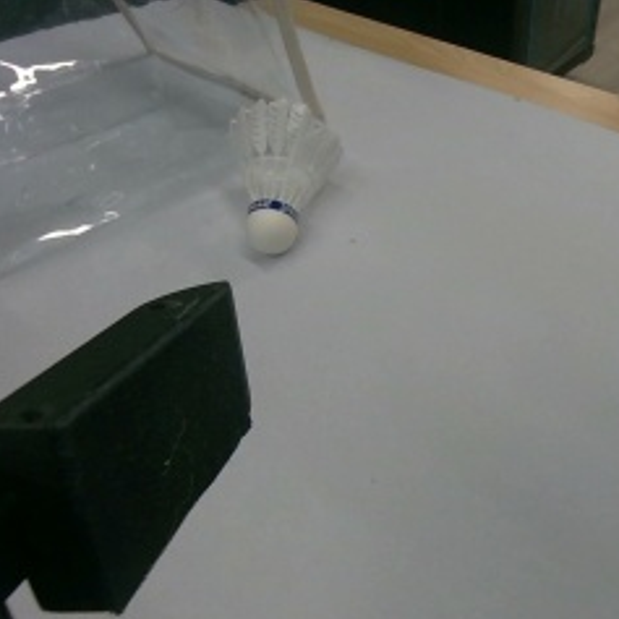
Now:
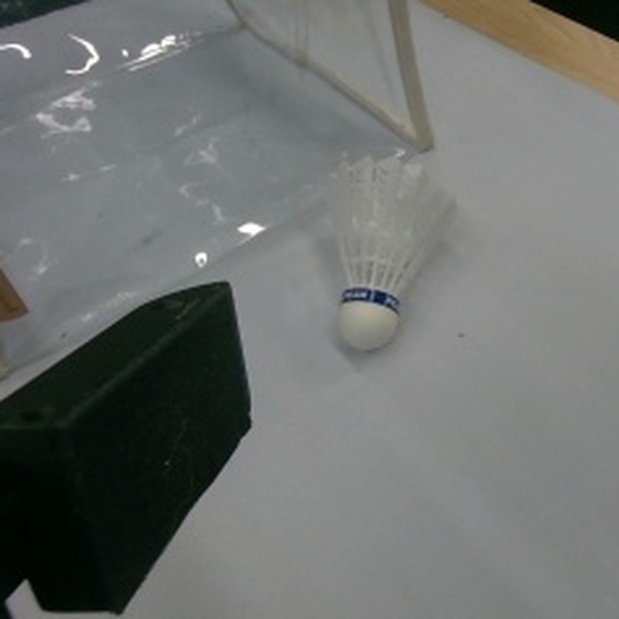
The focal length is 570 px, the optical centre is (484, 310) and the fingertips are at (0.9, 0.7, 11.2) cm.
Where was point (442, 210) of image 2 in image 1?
[330, 141]
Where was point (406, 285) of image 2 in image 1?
[303, 204]
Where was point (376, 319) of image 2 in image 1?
[277, 224]
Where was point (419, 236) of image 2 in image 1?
[311, 162]
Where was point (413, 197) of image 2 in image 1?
[302, 129]
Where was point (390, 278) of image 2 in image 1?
[288, 192]
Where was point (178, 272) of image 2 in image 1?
[98, 224]
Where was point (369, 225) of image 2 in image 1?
[266, 152]
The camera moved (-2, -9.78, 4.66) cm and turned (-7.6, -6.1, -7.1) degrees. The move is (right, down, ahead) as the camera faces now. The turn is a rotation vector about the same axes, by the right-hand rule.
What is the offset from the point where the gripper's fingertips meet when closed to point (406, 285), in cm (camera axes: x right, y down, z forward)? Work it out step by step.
Match in image 1: (303, 204)
Lens distortion: small
Without the rotation = (303, 204) rotated by (7.6, 6.1, 7.1) degrees = (382, 109)
Disparity in y = 109 - 285 = -176 px
Pixels from centre = 109 - 310 = -201 px
Depth = (focal length * move down - pixels from centre * move ahead) / disparity = (570 * (-9.78) - (-201) * 4.66) / (-176) = (-5574.6 - (-936.66)) / (-176) = -4637.94 / (-176) = 26.4 cm
Right of the camera = (x - centre x) * depth / focal length = (406 - 484) * 26.4 / 570 = -3.6 cm
Down from the camera = (y - centre y) * depth / focal length = (285 - 310) * 26.4 / 570 = -1.2 cm
From the fingertips = (right, down, depth) - fingertips = (-3.6, -1.2, 26.4) - (0.9, 0.7, 11.2) = (-4.5, -1.9, 15.2) cm
Between the fingers? no
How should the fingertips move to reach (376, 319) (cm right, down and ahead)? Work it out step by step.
Match in image 1: (277, 224)
Lens distortion: small
Without the rotation = (277, 224) rotated by (7.6, 6.1, 7.1) degrees = (355, 127)
Disparity in y = 127 - 319 = -192 px
Pixels from centre = 127 - 310 = -183 px
Depth = (focal length * move down - pixels from centre * move ahead) / disparity = (570 * (-9.78) - (-183) * 4.66) / (-192) = (-5574.6 - (-852.78)) / (-192) = -4721.82 / (-192) = 24.6 cm
Right of the camera = (x - centre x) * depth / focal length = (376 - 484) * 24.6 / 570 = -4.7 cm
Down from the camera = (y - centre y) * depth / focal length = (319 - 310) * 24.6 / 570 = 0.4 cm
From the fingertips = (right, down, depth) - fingertips = (-4.7, 0.4, 24.6) - (0.9, 0.7, 11.2) = (-5.6, -0.3, 13.4) cm
Between the fingers? no
